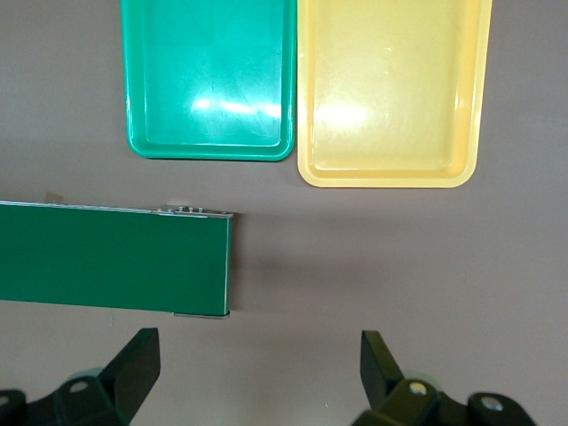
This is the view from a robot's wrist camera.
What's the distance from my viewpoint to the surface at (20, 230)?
About 49.8 cm from the camera.

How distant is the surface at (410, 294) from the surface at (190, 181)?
Approximately 40.5 cm.

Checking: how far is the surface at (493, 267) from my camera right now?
About 55.6 cm from the camera.

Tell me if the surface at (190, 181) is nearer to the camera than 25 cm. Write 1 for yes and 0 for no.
0

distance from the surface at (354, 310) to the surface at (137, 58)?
That's roughly 52.5 cm.

